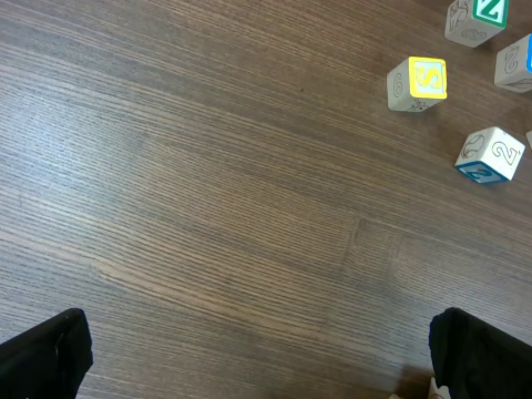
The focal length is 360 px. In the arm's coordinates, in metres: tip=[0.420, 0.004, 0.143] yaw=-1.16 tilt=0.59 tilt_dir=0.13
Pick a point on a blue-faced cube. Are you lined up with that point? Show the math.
Blue-faced cube: at (528, 65)
Where the gripper would land: (225, 273)
Error right in the image ≈ 0.224 m
Error up in the image ≈ 0.157 m
Image right, in the arm's axes = (cos(yaw), sin(yaw)) = (cos(-1.16), sin(-1.16)) = (0.399, -0.917)
Image up, in the arm's axes = (-sin(yaw), cos(yaw)) = (0.917, 0.399)
Move = error right · image right + error up · image up = 0.224 · (0.399, -0.917) + 0.157 · (0.917, 0.399) = (0.233, -0.143) m
Goal = tip + move = (0.420, 0.004) + (0.233, -0.143) = (0.653, -0.139) m
Distance to move = √(0.233² + (-0.143)²) = 0.273 m
Lined up (within 0.02 m)? 0.273 ≥ 0.02, so no
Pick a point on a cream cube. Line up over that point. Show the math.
Cream cube: at (491, 153)
Where the gripper would land: (225, 273)
Error right in the image ≈ 0.189 m
Error up in the image ≈ 0.087 m
Image right, in the arm's axes = (cos(yaw), sin(yaw)) = (cos(-1.16), sin(-1.16)) = (0.399, -0.917)
Image up, in the arm's axes = (-sin(yaw), cos(yaw)) = (0.917, 0.399)
Move = error right · image right + error up · image up = 0.189 · (0.399, -0.917) + 0.087 · (0.917, 0.399) = (0.155, -0.139) m
Goal = tip + move = (0.420, 0.004) + (0.155, -0.139) = (0.575, -0.135) m
Distance to move = √(0.155² + (-0.139)²) = 0.208 m
Lined up before moving (within 0.02 m)? 0.208 ≥ 0.02, so no
